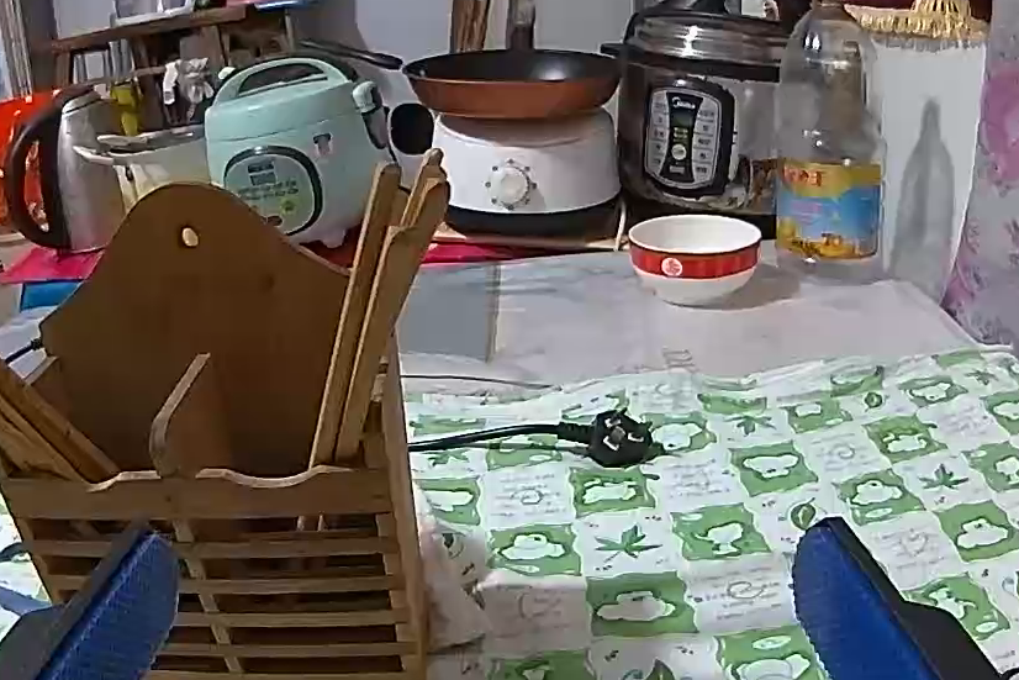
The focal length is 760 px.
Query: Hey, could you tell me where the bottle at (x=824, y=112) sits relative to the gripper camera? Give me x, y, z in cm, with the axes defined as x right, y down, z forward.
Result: (32.3, -19.3, 65.6)
